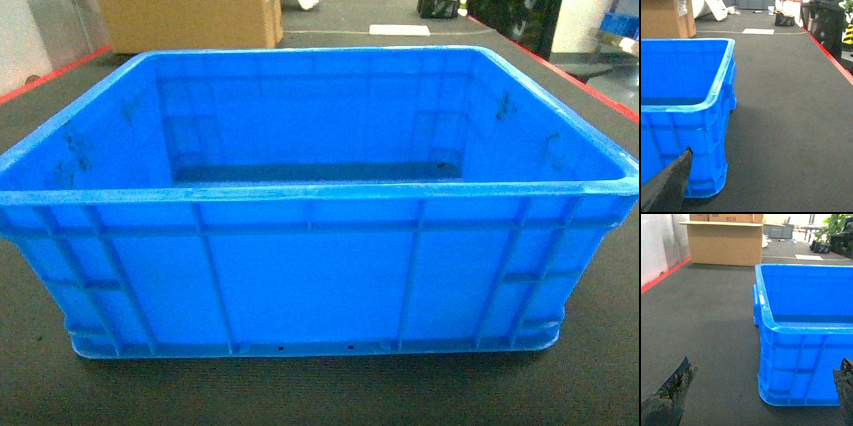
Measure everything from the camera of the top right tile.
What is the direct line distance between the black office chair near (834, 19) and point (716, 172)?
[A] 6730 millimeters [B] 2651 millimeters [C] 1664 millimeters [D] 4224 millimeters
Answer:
C
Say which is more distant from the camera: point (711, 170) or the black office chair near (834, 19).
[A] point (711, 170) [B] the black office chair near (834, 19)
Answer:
B
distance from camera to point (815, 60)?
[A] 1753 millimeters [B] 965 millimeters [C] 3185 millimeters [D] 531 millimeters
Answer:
B
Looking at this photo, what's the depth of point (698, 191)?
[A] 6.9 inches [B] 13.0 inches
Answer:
B
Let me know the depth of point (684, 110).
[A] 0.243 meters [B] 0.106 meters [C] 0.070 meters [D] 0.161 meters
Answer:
A
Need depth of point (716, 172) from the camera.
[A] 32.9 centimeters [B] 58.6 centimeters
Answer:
A
